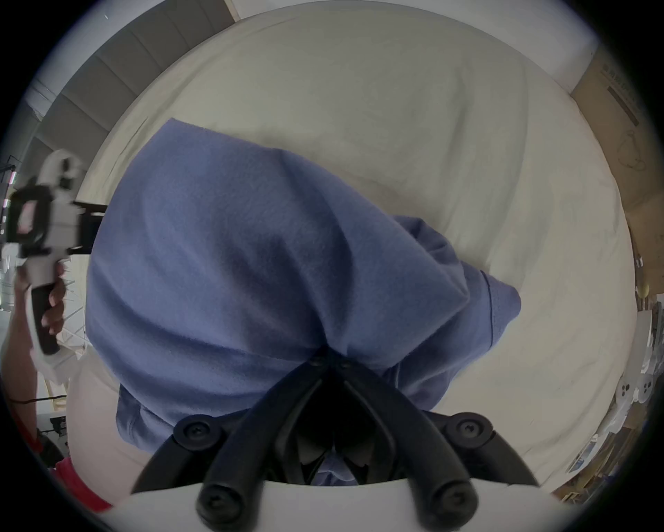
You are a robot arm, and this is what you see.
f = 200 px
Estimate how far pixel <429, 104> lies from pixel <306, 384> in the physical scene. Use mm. 189 mm
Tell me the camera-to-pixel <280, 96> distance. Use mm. 117 mm
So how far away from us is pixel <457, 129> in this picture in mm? 104 mm
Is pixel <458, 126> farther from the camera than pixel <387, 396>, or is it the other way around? pixel <458, 126>
